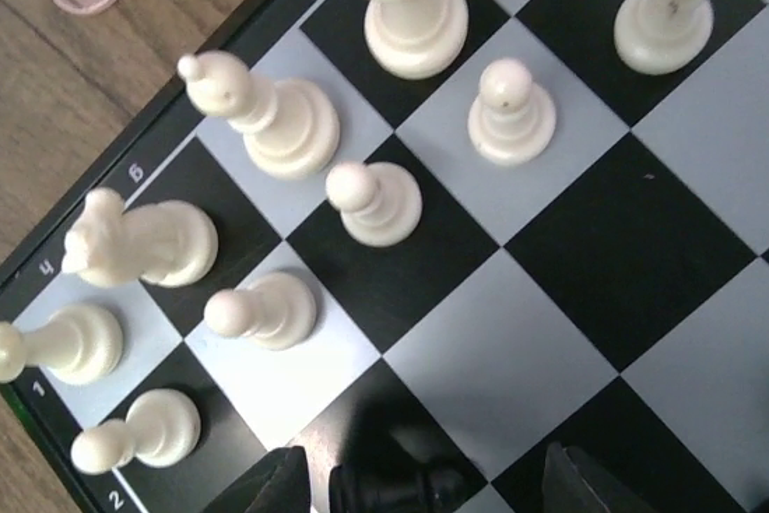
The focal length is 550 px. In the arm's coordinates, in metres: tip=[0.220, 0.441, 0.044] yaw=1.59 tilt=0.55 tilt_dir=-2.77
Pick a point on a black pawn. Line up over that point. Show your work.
Black pawn: pixel (365, 501)
Going straight down, the gripper lands at: (431, 472)
Offset right in the image: about -0.010 m
Offset up in the image: about -0.003 m
Image right, in the arm's axes = (cos(yaw), sin(yaw)) = (cos(1.59), sin(1.59)) = (-0.019, 1.000)
Image up, in the arm's axes = (-sin(yaw), cos(yaw)) = (-1.000, -0.019)
Move = offset right * image right + offset up * image up = -0.010 * (-0.019, 1.000) + (-0.003) * (-1.000, -0.019) = (0.003, -0.010) m
New position = tip + move = (0.220, 0.441) + (0.003, -0.010) = (0.223, 0.431) m
Length of the move = sqrt(0.003^2 + (-0.010)^2) = 0.010 m
Lined up to begin with (within 0.02 m)? 0.010 < 0.02, so yes
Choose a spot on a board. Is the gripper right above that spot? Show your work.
Board: pixel (635, 297)
Going straight down, the gripper lands at: (431, 472)
Offset right in the image: about 0.037 m
Offset up in the image: about 0.032 m
Image right, in the arm's axes = (cos(yaw), sin(yaw)) = (cos(1.59), sin(1.59)) = (-0.019, 1.000)
Image up, in the arm's axes = (-sin(yaw), cos(yaw)) = (-1.000, -0.019)
Move = offset right * image right + offset up * image up = 0.037 * (-0.019, 1.000) + 0.032 * (-1.000, -0.019) = (-0.033, 0.036) m
New position = tip + move = (0.220, 0.441) + (-0.033, 0.036) = (0.187, 0.477) m
Length of the move = sqrt((-0.033)^2 + 0.036^2) = 0.049 m
Lined up (within 0.02 m)? 0.049 >= 0.02, so no
